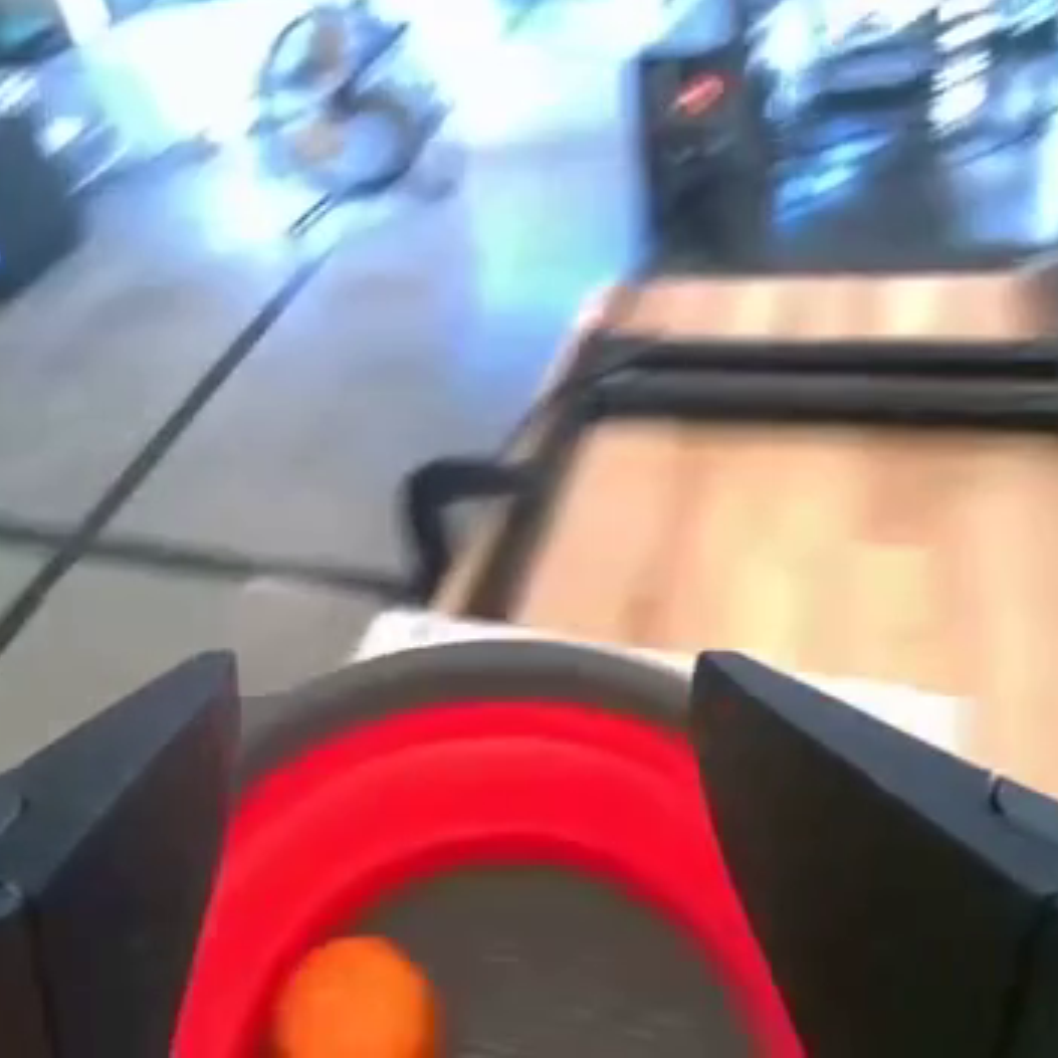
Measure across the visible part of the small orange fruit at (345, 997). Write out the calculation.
Real size ≈ 4.1 cm
Opposite edges: (278, 997), (432, 997)
Apparent size = 432 − 278 = 154 px
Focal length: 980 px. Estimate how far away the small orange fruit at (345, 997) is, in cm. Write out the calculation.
Depth = focal length × real size ÷ apparent size = 980 × 4.1 ÷ 154 = 26.1 cm
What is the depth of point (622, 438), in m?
0.661
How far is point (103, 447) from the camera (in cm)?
231.6
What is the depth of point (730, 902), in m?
0.244
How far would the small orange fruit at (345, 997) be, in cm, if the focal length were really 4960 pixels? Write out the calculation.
Depth = focal length × real size ÷ apparent size = 4960 × 4.1 ÷ 154 = 132.1 cm
